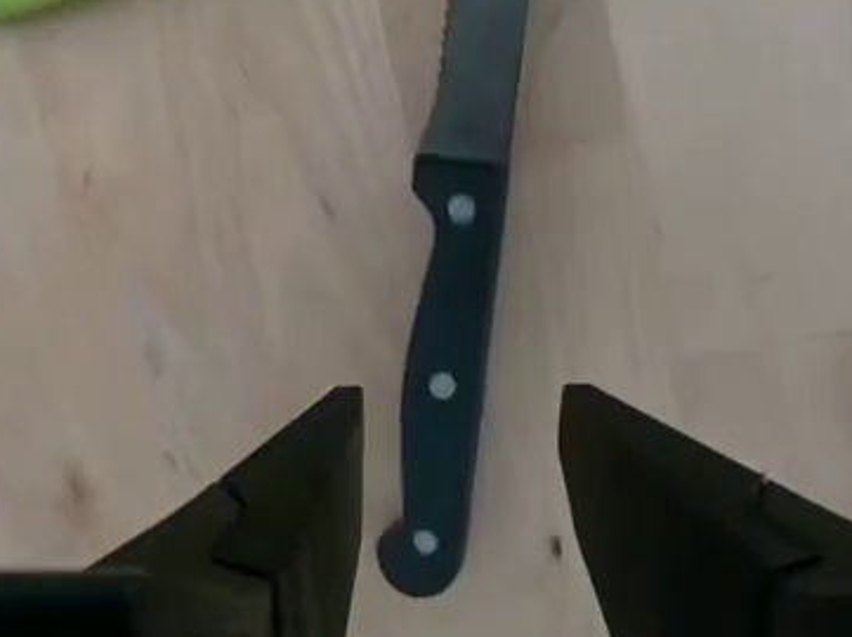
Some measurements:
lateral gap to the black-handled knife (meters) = right 0.006
